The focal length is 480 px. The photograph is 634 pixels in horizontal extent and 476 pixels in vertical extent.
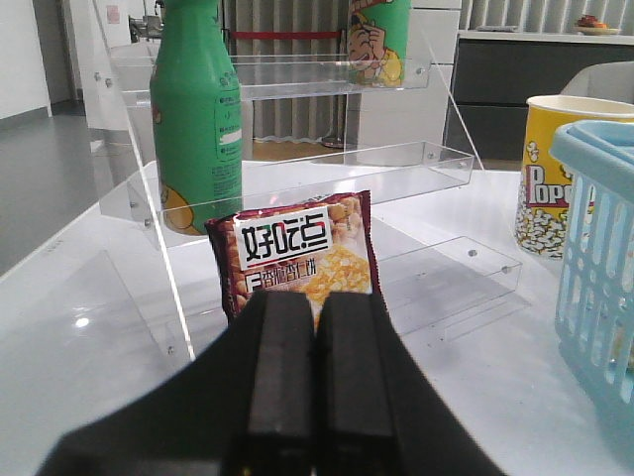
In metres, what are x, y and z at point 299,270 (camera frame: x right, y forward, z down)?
(-0.014, 0.369, 0.041)

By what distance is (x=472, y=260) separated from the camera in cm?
57.1

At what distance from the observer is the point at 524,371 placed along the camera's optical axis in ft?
1.304

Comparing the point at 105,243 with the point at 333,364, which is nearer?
the point at 333,364

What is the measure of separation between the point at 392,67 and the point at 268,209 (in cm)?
24.9

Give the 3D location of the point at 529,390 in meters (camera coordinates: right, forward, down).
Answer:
(0.163, 0.377, 0.134)

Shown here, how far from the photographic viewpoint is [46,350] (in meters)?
0.402

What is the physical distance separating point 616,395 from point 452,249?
27.9 centimetres

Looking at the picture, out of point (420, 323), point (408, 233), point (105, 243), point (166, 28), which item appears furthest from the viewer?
point (408, 233)

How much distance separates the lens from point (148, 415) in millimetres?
67

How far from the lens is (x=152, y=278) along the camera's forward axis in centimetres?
51.8

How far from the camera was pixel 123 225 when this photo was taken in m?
0.639

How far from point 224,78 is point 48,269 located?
1.061 feet

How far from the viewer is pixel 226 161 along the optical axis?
0.367m

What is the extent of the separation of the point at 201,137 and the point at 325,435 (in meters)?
0.306

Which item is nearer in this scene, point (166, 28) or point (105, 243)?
point (166, 28)

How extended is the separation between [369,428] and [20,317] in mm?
467

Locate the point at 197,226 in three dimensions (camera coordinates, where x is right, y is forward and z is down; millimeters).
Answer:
(-92, 373, 8)

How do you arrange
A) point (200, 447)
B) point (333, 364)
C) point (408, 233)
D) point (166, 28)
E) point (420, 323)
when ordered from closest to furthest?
point (200, 447) → point (333, 364) → point (166, 28) → point (420, 323) → point (408, 233)

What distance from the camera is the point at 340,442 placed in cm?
7.0

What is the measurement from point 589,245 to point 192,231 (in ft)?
0.977

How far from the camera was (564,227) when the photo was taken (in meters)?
0.569
